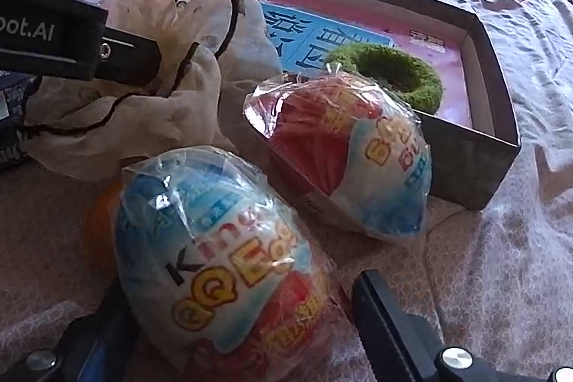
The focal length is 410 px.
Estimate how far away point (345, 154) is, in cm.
12.5
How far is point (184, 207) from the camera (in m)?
0.092
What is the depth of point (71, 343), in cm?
7.6
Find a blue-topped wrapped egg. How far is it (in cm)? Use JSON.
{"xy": [229, 266], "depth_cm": 8.7}
